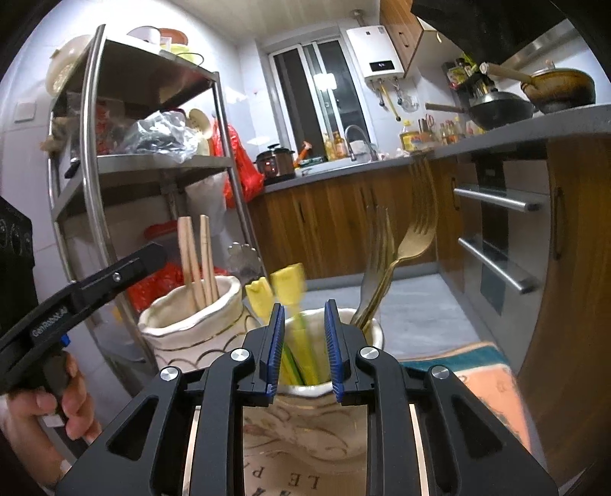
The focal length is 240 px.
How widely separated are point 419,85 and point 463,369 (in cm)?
204.2

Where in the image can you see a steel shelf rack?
[99,160]

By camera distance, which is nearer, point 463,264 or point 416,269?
point 463,264

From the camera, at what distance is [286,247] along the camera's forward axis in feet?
5.33

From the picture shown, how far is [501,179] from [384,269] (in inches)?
25.50

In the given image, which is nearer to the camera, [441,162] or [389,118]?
[441,162]

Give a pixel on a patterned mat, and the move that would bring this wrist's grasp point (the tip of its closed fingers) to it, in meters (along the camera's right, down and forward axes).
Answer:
[488,374], offset (0.184, 0.087, 0.031)

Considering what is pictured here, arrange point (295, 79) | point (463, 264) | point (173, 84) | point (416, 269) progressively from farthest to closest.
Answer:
point (295, 79) → point (416, 269) → point (463, 264) → point (173, 84)

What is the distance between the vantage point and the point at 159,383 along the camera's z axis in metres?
0.06

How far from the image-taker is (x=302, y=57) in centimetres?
173.5

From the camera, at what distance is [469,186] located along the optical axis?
2.349 feet

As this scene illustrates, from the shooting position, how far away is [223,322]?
5.07 inches

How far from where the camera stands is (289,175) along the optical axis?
1.63 m

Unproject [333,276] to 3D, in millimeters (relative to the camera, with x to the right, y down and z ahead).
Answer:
(192, 165, 1611)

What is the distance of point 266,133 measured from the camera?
180.6 centimetres

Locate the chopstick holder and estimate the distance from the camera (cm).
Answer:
[190,327], 11.4 cm

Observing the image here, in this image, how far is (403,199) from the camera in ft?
4.41

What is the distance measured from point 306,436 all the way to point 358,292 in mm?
1455

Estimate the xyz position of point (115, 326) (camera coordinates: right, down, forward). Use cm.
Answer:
(-51.4, 20.1, 45.9)

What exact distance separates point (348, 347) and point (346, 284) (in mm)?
1553
